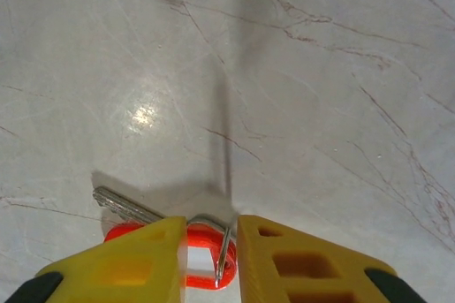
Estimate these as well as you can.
The key at pixel (x=208, y=262): lateral and vertical shift needed to align the TCP (millimetres)? No need to be exact. Answer in a sentence. Answer: To aim the arm at the key at pixel (x=208, y=262), jog it 1 millimeter to the left and 29 millimeters down.
How far away does the key at pixel (x=208, y=262) sit from the point where this was shot (millimetres)? No need to be exact. Answer in a sentence. Answer: In this image, the depth of the key at pixel (x=208, y=262) is roughly 119 millimeters.
